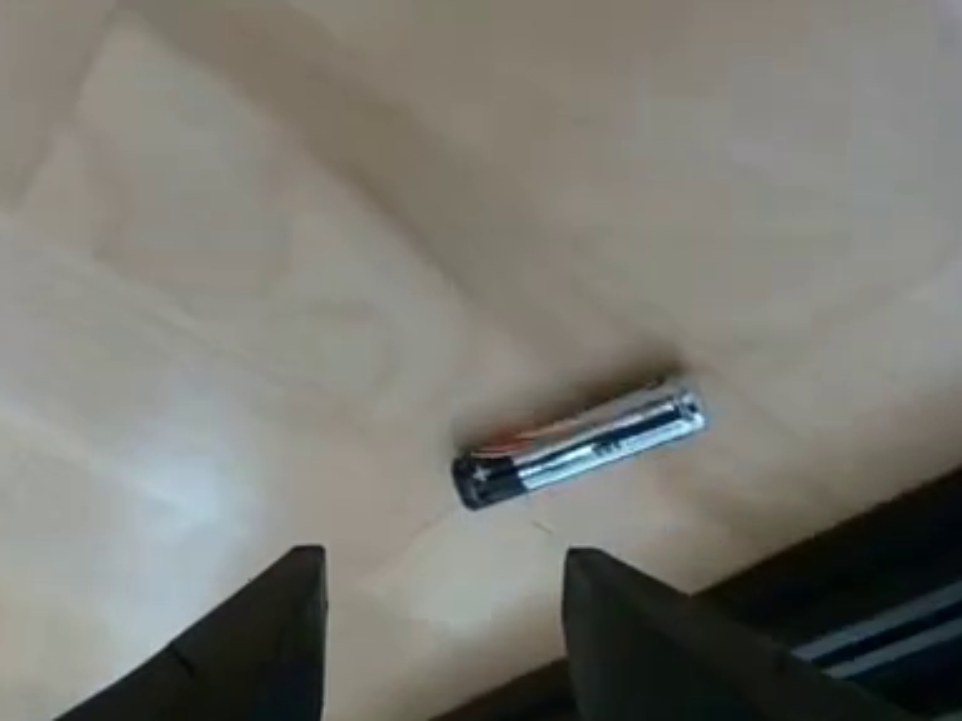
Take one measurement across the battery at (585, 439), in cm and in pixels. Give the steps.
Actual size ≈ 4.2 cm
Edges: (455, 485), (699, 399)
Size in the image = √((699 - 455)² + (485 - 399)²) = 259 px
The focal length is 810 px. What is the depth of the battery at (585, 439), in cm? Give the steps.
Distance from the camera = focal length × actual size / size in the image = 810 × 4.2 / 259 = 13.1 cm
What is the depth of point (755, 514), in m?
0.153
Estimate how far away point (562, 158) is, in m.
0.101
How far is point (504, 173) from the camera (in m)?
0.103
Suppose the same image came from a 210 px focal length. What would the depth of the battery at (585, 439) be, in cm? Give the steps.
Distance from the camera = focal length × actual size / size in the image = 210 × 4.2 / 259 = 3.4 cm
